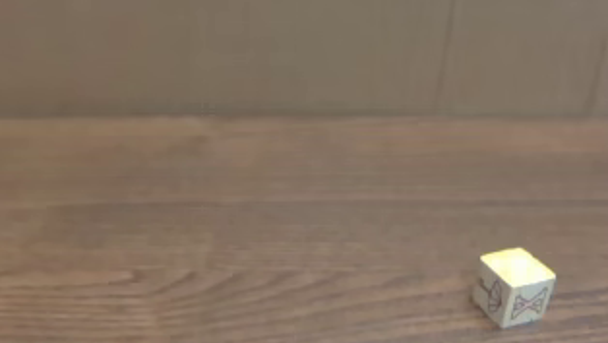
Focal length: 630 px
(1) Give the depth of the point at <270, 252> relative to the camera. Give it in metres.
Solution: Approximately 0.42 m.
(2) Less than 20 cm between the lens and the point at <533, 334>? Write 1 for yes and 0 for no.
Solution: 0
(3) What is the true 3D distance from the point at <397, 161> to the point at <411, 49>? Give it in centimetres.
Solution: ~13 cm
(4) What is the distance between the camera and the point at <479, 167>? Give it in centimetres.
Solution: Around 54 cm.
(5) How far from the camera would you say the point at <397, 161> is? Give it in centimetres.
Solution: Maybe 54 cm.
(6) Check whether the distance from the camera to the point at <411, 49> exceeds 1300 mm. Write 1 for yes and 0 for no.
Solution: 0
